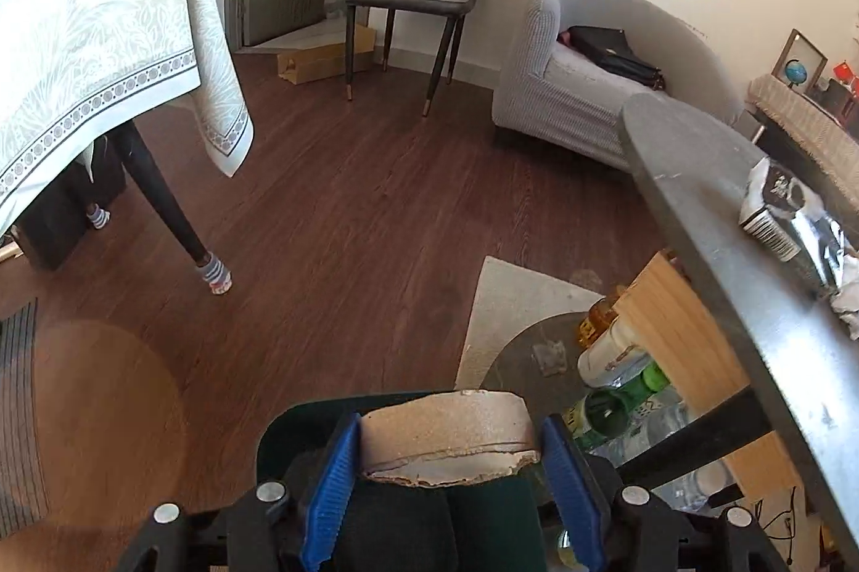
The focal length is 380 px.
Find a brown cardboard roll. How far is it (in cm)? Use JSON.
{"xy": [466, 436], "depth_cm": 9.7}
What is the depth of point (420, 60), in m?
1.393
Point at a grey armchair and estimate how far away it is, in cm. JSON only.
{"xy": [552, 93], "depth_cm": 87.6}
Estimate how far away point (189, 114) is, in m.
1.018
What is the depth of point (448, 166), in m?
1.006
